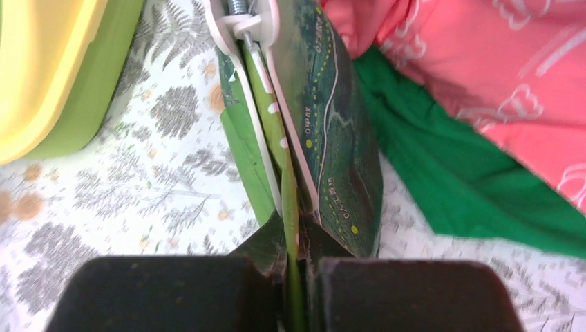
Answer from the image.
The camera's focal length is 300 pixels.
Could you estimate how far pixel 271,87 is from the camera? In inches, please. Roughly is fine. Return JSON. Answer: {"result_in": 4}
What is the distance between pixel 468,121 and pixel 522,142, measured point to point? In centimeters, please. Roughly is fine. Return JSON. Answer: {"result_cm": 5}
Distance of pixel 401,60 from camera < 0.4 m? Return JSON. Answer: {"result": true}
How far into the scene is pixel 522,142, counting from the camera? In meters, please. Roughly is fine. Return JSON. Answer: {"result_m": 0.26}
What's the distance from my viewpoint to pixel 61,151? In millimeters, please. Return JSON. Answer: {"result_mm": 313}
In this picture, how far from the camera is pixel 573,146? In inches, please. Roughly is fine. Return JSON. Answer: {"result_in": 10}
